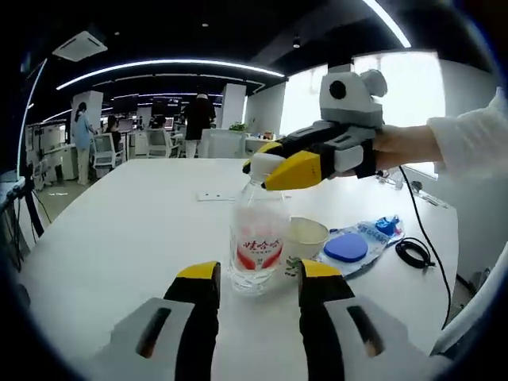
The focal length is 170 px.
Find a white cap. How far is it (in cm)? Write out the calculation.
Location: (263, 164)
Endpoints: (250, 175), (272, 154)
Apparent size = √((272 - 250)² + (175 - 154)²) = 30 px
Physical size ≈ 2.5 cm
Distance = focal length · physical size / apparent size = 170 · 2.5 / 30 = 14.2 cm
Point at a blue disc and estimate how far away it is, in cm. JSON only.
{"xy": [348, 248], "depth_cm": 27.6}
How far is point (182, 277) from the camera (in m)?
0.08
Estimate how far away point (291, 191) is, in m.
0.58
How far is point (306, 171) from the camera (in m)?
0.13
